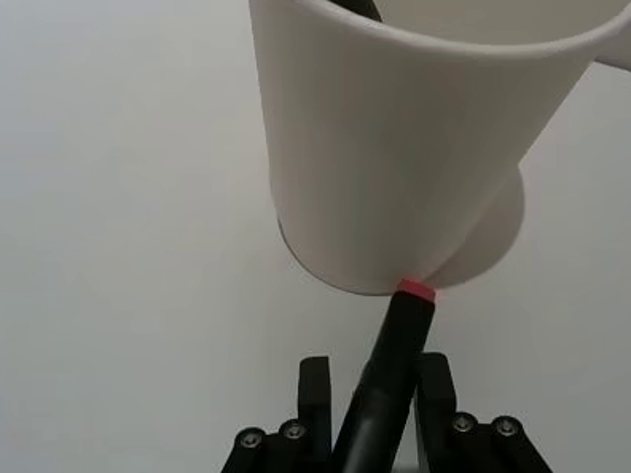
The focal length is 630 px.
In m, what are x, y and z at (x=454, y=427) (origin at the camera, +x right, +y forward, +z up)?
(0.034, 0.154, -0.047)

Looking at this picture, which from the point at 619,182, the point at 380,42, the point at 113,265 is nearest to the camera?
the point at 380,42

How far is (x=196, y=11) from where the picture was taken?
0.279 m

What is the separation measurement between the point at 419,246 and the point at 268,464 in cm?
7.5

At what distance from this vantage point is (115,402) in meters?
0.201

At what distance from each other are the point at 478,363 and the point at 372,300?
0.138 ft

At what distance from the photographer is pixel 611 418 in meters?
0.208

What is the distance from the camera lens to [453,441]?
15.2 centimetres

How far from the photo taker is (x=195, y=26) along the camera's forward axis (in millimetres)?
275

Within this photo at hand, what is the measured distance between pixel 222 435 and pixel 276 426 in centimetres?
1.7

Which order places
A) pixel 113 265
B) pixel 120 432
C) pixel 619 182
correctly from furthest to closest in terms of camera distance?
1. pixel 619 182
2. pixel 113 265
3. pixel 120 432

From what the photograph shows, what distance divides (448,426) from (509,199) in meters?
0.112

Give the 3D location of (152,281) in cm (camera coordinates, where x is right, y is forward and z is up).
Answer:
(-5.5, 22.0, -1.5)

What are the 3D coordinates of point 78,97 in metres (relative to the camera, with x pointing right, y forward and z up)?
(-0.094, 0.253, 0.056)

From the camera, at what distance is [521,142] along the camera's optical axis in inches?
5.79

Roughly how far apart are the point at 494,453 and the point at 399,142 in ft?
0.250

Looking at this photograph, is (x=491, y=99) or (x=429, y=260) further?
(x=429, y=260)

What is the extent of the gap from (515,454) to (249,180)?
0.454ft

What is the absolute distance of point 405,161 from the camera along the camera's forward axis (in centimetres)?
14.2

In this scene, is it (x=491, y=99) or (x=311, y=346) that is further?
(x=311, y=346)

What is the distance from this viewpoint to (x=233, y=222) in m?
0.232

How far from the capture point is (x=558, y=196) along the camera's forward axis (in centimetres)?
24.3

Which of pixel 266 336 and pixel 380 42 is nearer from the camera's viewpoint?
pixel 380 42
